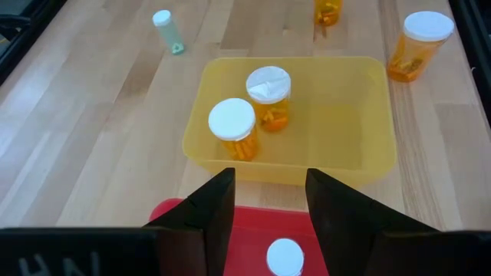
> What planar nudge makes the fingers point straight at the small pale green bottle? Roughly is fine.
Left by 128 mm / up by 91 mm.
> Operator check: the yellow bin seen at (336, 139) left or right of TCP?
Right.
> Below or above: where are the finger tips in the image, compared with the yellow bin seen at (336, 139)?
Below.
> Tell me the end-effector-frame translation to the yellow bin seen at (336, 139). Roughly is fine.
Right by 91 mm / down by 40 mm / forward by 172 mm.
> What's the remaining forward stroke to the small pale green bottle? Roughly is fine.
286 mm.
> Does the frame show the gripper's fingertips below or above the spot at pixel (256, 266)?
Above.
